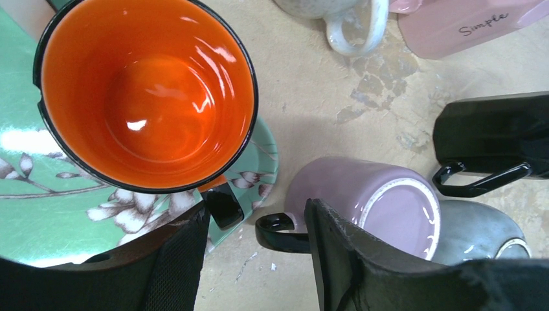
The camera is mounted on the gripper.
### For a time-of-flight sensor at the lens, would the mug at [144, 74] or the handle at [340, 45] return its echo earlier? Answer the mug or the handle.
the mug

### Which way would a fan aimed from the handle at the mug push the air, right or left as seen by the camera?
left

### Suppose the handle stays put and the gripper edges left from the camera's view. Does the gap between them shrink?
no

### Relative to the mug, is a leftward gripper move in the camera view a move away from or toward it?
toward

